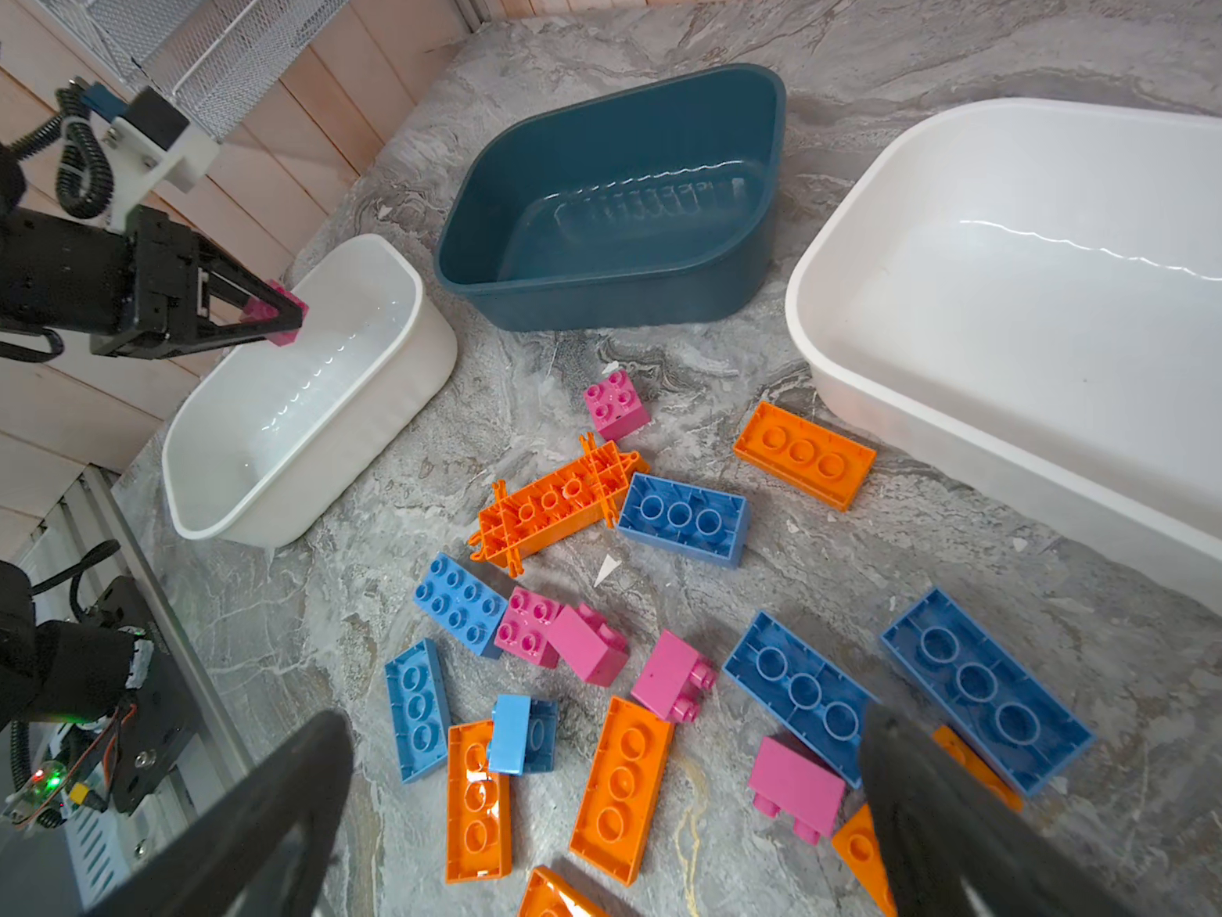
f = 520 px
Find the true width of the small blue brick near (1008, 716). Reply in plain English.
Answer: That'd be about 3.3 cm.
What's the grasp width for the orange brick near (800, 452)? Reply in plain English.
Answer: Just about 3.4 cm.
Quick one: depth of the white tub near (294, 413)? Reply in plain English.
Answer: Estimated at 48.4 cm.
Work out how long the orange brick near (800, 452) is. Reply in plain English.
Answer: About 6.5 cm.
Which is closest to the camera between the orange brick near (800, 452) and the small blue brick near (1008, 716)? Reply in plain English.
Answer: Closer: the small blue brick
